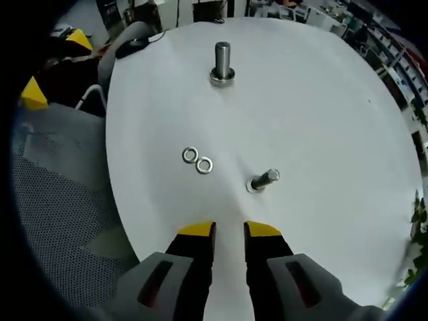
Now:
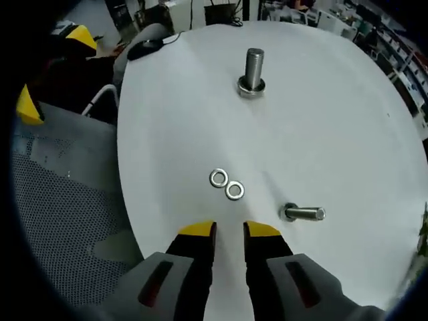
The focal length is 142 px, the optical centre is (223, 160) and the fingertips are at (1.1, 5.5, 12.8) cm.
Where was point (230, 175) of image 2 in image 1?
[201, 152]
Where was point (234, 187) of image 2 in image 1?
[204, 162]
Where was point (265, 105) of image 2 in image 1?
[236, 92]
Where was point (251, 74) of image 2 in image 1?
[221, 65]
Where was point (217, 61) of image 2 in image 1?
[194, 56]
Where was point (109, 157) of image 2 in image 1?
[98, 150]
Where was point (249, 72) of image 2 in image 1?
[219, 63]
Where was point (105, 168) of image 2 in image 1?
[95, 161]
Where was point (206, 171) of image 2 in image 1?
[180, 150]
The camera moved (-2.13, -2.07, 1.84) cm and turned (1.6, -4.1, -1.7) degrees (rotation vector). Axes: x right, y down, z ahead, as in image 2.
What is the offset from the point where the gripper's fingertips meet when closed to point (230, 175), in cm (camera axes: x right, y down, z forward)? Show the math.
Same point in image 1: (201, 152)
Lens distortion: small
Without the rotation = (201, 152) rotated by (-1.6, 4.1, 1.7) degrees = (212, 156)
Disparity in y = 156 - 175 = -19 px
Pixels from centre = 156 - 160 = -4 px
Depth = (focal length * move down - pixels from centre * move ahead) / disparity = (142 * (-2.07) - (-4) * 1.84) / (-19) = (-293.94 - (-7.36)) / (-19) = -286.58 / (-19) = 15.1 cm
Right of the camera = (x - centre x) * depth / focal length = (230 - 223) * 15.1 / 142 = 0.7 cm
Down from the camera = (y - centre y) * depth / focal length = (175 - 160) * 15.1 / 142 = 1.6 cm
From the fingertips = (right, down, depth) - fingertips = (0.7, 1.6, 15.1) - (1.1, 5.5, 12.8) = (-0.4, -3.9, 2.3) cm
If I closed now, would that point be between the fingertips? no
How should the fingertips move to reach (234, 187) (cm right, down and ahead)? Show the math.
Same point in image 1: (204, 162)
Lens distortion: small
Without the rotation = (204, 162) rotated by (-1.6, 4.1, 1.7) degrees = (214, 166)
Disparity in y = 166 - 187 = -21 px
Pixels from centre = 166 - 160 = 6 px
Depth = (focal length * move down - pixels from centre * move ahead) / disparity = (142 * (-2.07) - 6 * 1.84) / (-21) = (-293.94 - 11.04) / (-21) = -304.98 / (-21) = 14.5 cm
Right of the camera = (x - centre x) * depth / focal length = (234 - 223) * 14.5 / 142 = 1.1 cm
Down from the camera = (y - centre y) * depth / focal length = (187 - 160) * 14.5 / 142 = 2.8 cm
From the fingertips = (right, down, depth) - fingertips = (1.1, 2.8, 14.5) - (1.1, 5.5, 12.8) = (0.0, -2.7, 1.7) cm
If I closed now, would that point be between the fingertips? no
